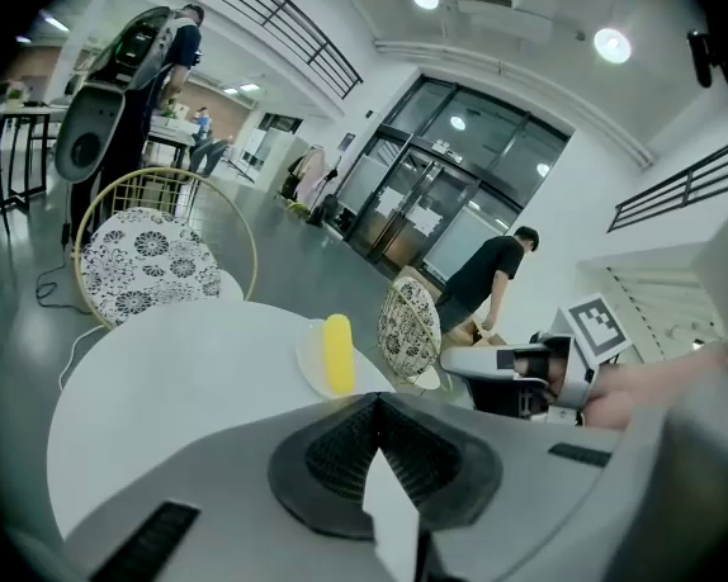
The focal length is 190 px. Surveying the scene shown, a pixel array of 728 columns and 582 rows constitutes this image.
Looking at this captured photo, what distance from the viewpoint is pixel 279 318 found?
34.3 centimetres

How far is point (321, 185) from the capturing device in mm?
3666

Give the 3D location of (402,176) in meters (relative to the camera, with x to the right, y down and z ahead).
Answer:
(0.761, -2.328, 3.543)

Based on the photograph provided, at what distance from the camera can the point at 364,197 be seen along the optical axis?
153.50 inches

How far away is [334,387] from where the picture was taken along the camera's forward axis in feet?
0.93

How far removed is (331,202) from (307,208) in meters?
0.52

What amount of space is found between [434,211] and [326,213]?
217.9 centimetres

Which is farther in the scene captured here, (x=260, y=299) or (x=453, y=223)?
(x=453, y=223)

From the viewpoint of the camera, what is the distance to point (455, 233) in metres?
3.19

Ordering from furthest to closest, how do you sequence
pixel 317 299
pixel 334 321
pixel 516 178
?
1. pixel 516 178
2. pixel 317 299
3. pixel 334 321

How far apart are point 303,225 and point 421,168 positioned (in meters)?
2.58

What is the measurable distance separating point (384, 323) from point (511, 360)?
68.8 centimetres

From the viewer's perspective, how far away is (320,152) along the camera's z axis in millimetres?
3505

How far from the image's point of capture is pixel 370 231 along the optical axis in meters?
3.90

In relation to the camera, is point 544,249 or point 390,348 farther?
point 544,249

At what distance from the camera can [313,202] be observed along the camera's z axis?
375.4 cm

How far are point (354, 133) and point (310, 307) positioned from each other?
4.12 metres

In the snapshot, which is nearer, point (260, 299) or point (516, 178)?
point (260, 299)

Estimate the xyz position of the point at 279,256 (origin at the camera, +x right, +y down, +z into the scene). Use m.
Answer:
(-0.994, -0.409, 2.165)

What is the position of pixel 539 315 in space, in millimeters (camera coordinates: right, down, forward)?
(2722, 349, 2304)

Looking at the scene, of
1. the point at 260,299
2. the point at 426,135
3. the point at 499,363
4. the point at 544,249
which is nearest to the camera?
the point at 499,363

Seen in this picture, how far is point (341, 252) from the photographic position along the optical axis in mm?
3437

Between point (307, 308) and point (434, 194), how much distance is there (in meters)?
3.15
